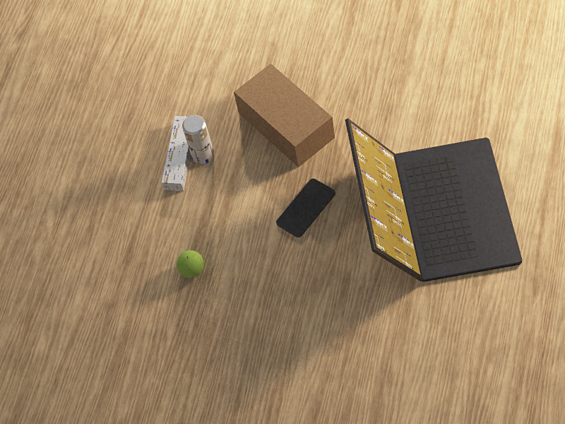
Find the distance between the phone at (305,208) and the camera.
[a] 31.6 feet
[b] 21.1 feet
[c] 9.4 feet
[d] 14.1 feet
[c] 9.4 feet
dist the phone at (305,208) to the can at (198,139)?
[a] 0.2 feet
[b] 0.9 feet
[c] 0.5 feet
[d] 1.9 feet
[b] 0.9 feet
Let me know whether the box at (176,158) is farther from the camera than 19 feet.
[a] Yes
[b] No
[b] No
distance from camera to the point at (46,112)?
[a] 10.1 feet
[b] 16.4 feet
[a] 10.1 feet
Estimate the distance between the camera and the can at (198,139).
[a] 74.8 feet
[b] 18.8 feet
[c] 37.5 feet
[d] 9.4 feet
[d] 9.4 feet
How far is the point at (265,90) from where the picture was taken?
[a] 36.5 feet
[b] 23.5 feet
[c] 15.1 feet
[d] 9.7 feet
[d] 9.7 feet
